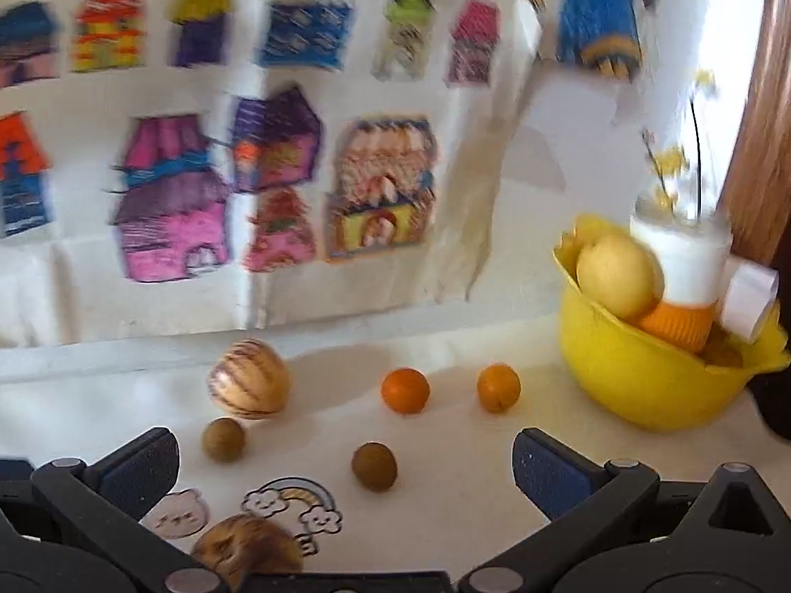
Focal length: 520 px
### How wide should I open the fingers to get around the small brown ball seen at (x=372, y=463)? Tell me briefly.
1.0 in wide.

### In this picture, how far from the camera is the sticker seen at (x=383, y=200)? Answer in a sentence.
That's 13.8 in.

### In three-dimensional space, how far apart are the sticker seen at (x=383, y=200) and the small brown ball seen at (x=372, y=463)? Answer in a sentence.
It comes to 6.9 in.

### What's the distance from my viewpoint to the small brown ball seen at (x=372, y=463)? Tell me briefly.
Estimated at 11.6 in.

